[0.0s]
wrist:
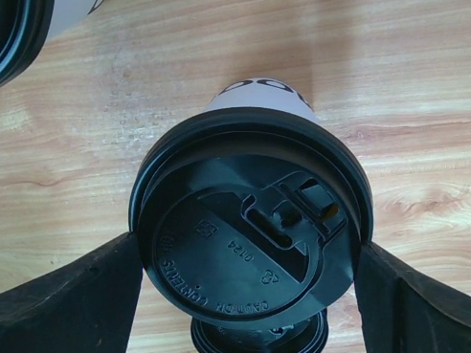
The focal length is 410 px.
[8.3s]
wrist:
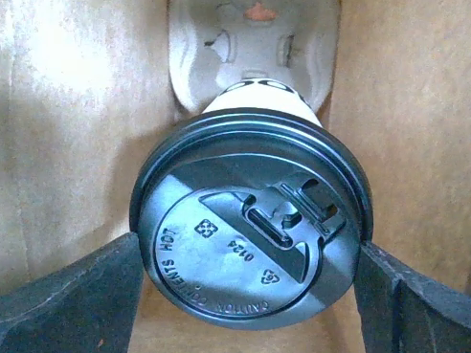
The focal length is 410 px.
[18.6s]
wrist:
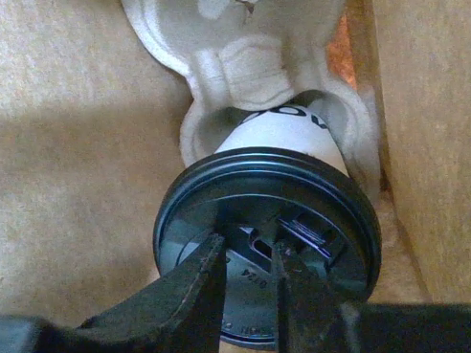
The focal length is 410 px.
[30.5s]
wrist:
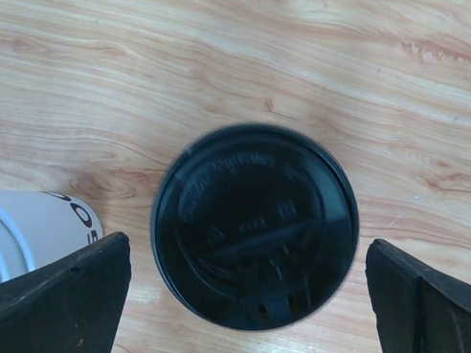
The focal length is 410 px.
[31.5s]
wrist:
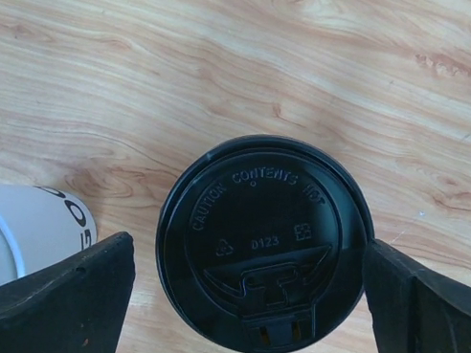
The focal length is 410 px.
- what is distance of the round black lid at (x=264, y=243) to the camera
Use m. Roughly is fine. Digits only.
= 0.14
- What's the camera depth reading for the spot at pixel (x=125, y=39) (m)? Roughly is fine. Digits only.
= 0.28
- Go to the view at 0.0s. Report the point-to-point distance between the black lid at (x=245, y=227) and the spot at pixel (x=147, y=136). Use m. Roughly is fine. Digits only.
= 0.14
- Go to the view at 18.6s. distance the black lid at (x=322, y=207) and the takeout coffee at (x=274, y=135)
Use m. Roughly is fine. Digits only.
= 0.05
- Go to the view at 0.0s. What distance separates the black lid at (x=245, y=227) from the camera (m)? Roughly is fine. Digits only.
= 0.14
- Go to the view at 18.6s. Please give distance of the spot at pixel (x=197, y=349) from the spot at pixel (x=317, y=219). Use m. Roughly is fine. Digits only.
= 0.07
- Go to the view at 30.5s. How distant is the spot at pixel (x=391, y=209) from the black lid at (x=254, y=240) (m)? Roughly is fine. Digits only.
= 0.15
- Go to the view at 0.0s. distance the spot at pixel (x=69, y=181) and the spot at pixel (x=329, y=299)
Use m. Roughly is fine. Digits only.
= 0.20
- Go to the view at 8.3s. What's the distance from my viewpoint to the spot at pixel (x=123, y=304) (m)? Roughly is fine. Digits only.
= 0.13
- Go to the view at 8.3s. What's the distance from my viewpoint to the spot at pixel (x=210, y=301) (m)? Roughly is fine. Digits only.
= 0.15
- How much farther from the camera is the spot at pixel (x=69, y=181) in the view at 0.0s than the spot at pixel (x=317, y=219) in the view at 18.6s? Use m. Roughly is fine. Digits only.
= 0.13
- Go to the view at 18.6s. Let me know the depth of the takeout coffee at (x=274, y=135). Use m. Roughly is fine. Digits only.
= 0.18
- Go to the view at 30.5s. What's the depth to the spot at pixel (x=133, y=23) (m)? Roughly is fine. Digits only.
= 0.29
